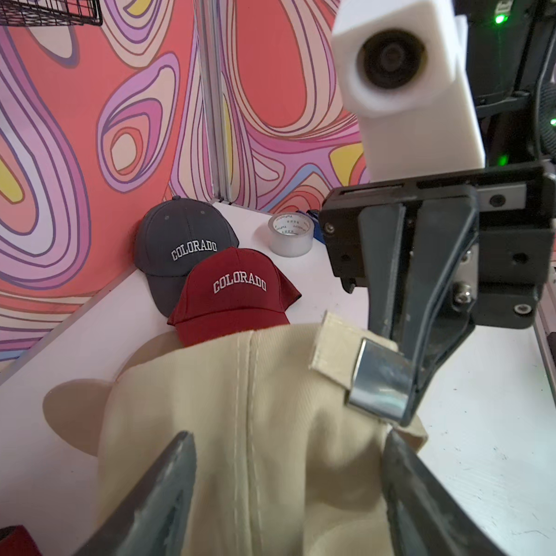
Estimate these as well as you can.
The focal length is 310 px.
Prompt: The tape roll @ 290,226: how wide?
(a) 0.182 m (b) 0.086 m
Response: b

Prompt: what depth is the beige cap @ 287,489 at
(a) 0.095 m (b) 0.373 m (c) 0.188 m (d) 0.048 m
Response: a

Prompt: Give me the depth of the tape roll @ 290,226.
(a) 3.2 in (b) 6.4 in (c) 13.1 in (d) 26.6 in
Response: d

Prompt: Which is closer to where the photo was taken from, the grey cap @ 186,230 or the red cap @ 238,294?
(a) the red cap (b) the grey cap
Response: a

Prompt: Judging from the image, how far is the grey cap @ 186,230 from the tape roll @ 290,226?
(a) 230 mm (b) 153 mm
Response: a

